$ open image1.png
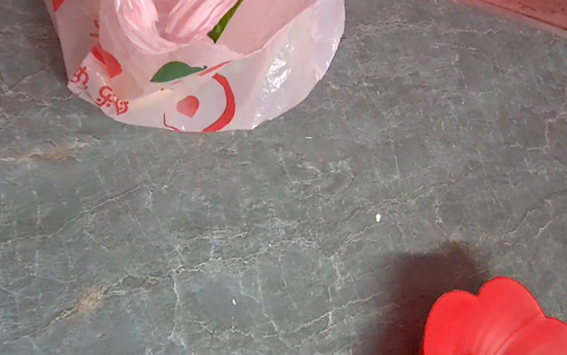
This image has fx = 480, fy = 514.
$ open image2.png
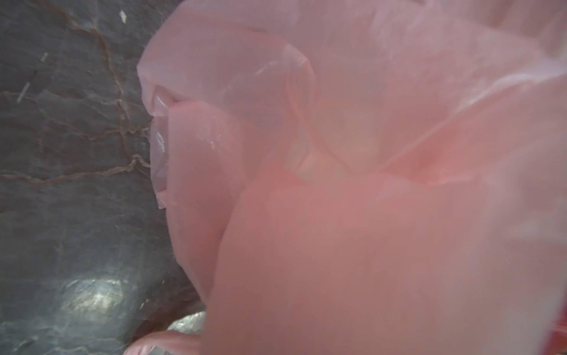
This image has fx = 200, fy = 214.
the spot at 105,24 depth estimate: 4.1 inches
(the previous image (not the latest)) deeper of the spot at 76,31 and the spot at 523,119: The spot at 523,119
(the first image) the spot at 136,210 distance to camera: 13.9 inches
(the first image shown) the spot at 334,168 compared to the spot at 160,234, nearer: The spot at 160,234
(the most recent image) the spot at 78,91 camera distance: 3.9 inches
